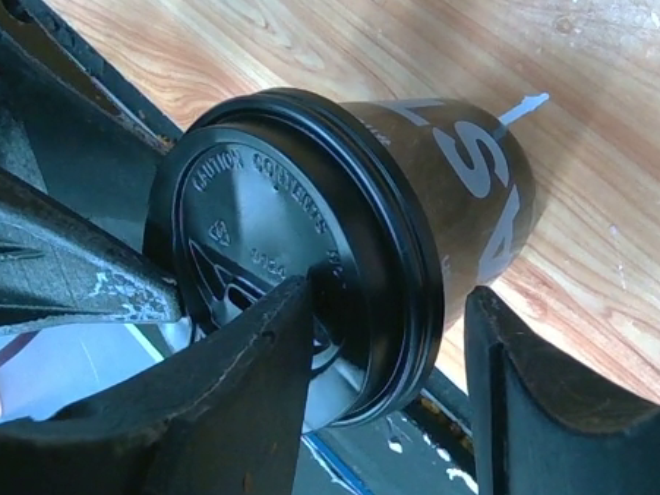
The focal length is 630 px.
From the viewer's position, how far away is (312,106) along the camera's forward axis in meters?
0.143

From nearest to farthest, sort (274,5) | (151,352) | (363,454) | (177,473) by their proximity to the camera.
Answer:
(177,473)
(274,5)
(363,454)
(151,352)

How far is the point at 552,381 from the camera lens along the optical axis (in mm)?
83

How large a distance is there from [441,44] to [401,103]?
4.9 cm

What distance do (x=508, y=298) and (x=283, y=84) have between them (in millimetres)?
132

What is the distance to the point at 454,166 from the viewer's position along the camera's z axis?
0.161 metres

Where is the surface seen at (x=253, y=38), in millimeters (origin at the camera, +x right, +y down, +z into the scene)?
(-32, -91, 277)

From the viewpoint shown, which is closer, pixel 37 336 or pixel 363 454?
pixel 363 454

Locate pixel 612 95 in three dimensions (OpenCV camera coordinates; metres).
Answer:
(0.086, -0.046, 0.179)

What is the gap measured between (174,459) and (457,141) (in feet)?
0.412

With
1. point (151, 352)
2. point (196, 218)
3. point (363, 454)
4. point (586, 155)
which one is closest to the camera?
point (196, 218)

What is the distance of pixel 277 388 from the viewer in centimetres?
11.2

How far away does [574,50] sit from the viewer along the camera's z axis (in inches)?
7.19

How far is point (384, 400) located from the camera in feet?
0.480

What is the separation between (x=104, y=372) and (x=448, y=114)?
39.1cm

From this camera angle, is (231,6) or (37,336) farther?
(37,336)

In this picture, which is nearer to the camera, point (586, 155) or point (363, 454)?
point (586, 155)

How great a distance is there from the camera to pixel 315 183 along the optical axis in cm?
13.4

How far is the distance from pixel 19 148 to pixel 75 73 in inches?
1.11

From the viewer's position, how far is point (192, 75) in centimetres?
31.5

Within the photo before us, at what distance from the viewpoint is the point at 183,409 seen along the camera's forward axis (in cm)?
7.8

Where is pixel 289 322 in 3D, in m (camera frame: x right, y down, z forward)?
(-0.007, 0.014, 0.121)

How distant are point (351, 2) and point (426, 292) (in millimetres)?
145
